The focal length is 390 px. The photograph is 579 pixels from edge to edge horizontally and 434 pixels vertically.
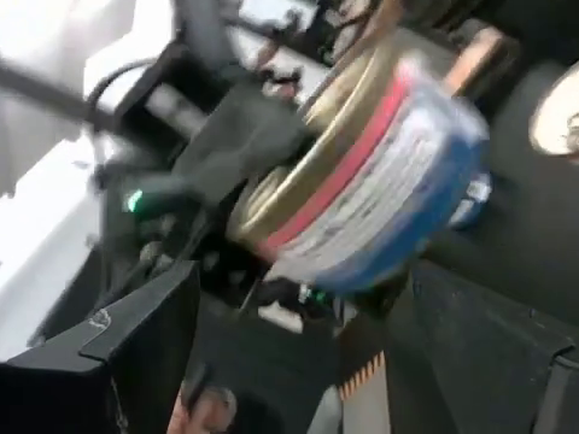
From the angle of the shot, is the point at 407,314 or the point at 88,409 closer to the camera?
the point at 88,409

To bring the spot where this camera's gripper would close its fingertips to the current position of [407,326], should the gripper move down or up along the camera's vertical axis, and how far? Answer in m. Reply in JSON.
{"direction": "down", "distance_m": 0.121}

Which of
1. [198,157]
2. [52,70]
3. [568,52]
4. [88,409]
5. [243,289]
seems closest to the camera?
[88,409]

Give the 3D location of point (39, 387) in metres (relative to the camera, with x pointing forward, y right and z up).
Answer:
(0.042, -0.028, -0.019)

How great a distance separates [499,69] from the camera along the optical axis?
0.51m

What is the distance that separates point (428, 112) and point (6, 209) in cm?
422.4

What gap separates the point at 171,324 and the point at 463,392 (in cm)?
6.3

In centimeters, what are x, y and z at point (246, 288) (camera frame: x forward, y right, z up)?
(23.3, -2.6, -4.3)

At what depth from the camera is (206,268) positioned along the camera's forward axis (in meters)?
0.23

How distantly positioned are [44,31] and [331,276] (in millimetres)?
3935

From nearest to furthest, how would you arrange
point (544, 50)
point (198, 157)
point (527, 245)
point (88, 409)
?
point (88, 409) → point (198, 157) → point (527, 245) → point (544, 50)

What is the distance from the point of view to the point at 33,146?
11.642 ft

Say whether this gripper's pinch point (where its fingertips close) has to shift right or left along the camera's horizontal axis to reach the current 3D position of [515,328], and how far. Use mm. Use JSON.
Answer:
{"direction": "right", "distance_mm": 32}

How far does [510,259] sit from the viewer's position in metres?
0.38

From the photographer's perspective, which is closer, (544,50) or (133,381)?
(133,381)

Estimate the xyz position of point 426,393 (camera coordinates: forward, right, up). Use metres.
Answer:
(0.413, 0.142, -0.184)

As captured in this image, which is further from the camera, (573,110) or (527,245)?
(527,245)

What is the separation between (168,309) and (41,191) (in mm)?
4281

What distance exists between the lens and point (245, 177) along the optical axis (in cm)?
17.2

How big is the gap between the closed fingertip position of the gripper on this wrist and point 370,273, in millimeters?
23

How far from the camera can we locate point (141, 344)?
68 millimetres

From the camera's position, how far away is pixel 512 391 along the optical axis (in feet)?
0.23

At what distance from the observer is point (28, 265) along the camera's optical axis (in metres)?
3.31

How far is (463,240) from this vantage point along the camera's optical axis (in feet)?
1.51

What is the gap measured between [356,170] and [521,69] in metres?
0.49

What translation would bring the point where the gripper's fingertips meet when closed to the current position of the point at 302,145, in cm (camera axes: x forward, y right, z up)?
(3.3, -0.2, 4.4)

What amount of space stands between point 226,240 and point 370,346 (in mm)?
409
